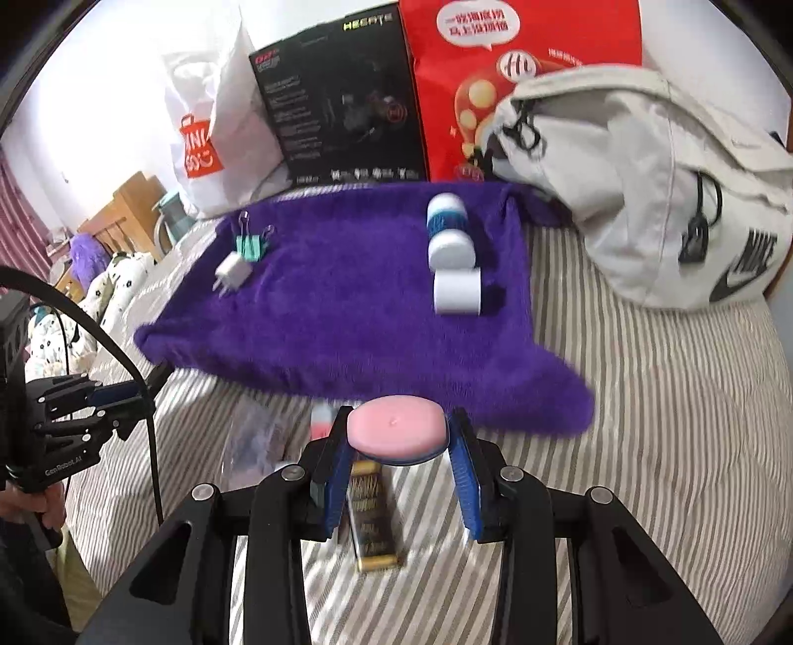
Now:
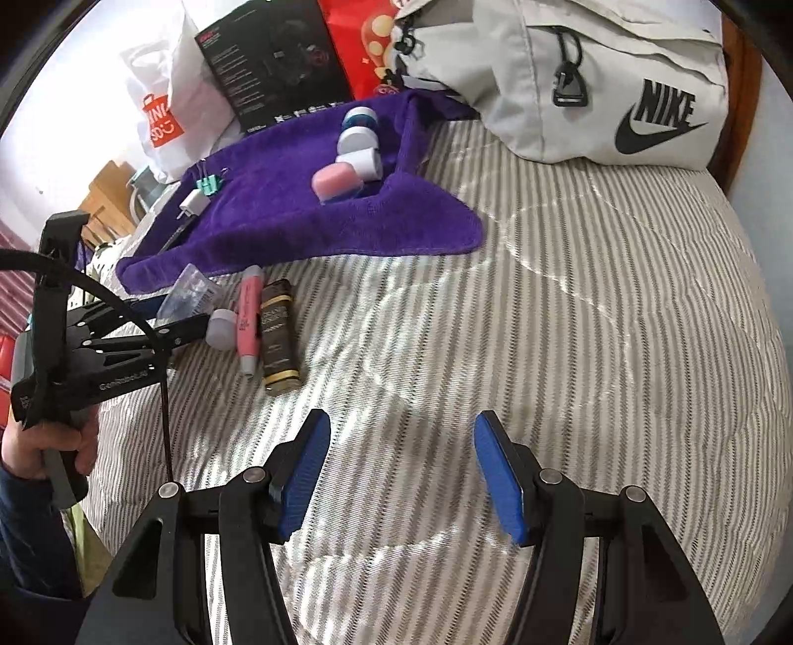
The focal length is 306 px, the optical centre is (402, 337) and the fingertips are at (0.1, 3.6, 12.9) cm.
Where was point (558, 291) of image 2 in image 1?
[648, 475]
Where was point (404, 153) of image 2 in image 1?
[514, 288]
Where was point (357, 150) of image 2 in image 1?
[457, 268]
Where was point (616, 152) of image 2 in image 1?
[707, 303]
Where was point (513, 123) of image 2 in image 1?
[627, 265]
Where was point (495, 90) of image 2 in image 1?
[611, 216]
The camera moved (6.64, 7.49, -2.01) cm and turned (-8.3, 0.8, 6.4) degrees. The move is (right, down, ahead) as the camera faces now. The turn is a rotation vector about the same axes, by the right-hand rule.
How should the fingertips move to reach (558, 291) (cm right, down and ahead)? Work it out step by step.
In image 1: (648, 475)
Lens distortion: too large to triangulate
Depth by eye ≈ 15.9 cm
Right of the camera ≈ 9.0 cm
Down from the camera ≈ -2.7 cm
From the fingertips = (right, down, depth) - fingertips = (9.0, -2.7, 15.9) - (0.1, 3.6, 12.9) = (8.9, -6.3, 3.0) cm
Between the fingers? no
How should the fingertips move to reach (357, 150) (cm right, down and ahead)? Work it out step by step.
In image 1: (457, 268)
Lens distortion: too large to triangulate
Depth by eye ≈ 23.3 cm
Right of the camera ≈ -4.0 cm
Down from the camera ≈ -16.7 cm
From the fingertips = (right, down, depth) - fingertips = (-4.0, -16.7, 23.3) - (0.1, 3.6, 12.9) = (-4.1, -20.3, 10.4) cm
Between the fingers? no
